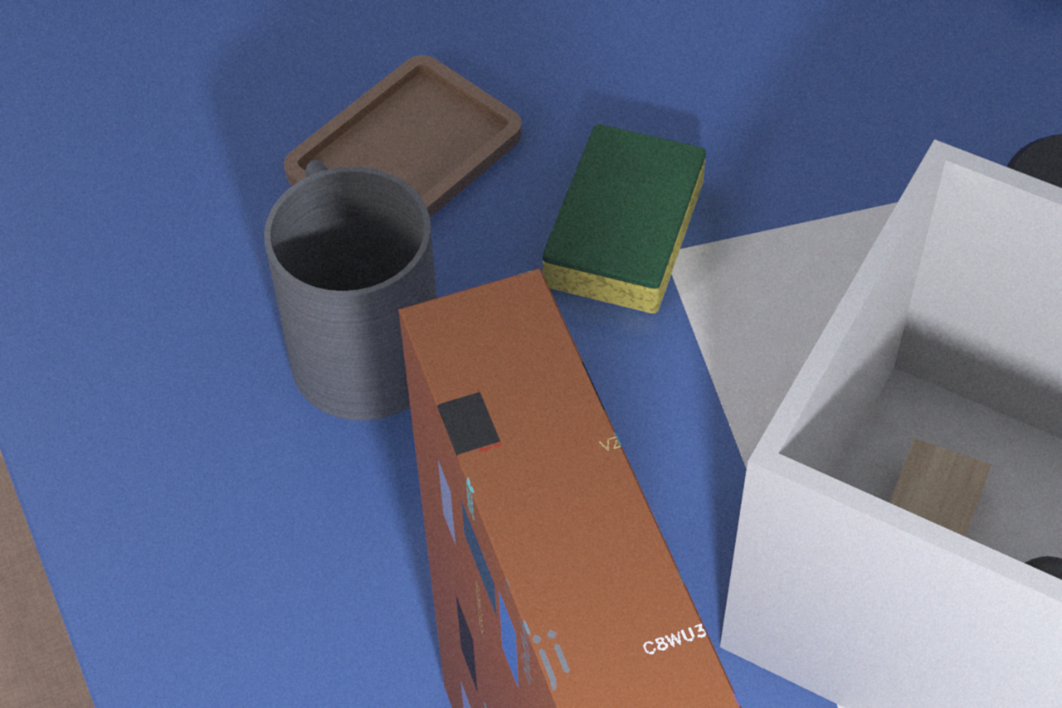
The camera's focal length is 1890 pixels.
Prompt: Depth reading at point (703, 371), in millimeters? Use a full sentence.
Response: The distance from the camera to point (703, 371) is 1008 mm.

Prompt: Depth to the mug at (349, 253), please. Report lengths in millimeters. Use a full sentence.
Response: The camera sees the mug at (349, 253) at a depth of 1003 mm.

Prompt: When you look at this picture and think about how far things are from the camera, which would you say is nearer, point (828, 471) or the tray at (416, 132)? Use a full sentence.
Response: For point (828, 471) versus the tray at (416, 132), closer to the camera is point (828, 471).

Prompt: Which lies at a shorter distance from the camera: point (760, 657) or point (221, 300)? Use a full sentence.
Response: Between point (760, 657) and point (221, 300), the lens is nearest to point (760, 657).

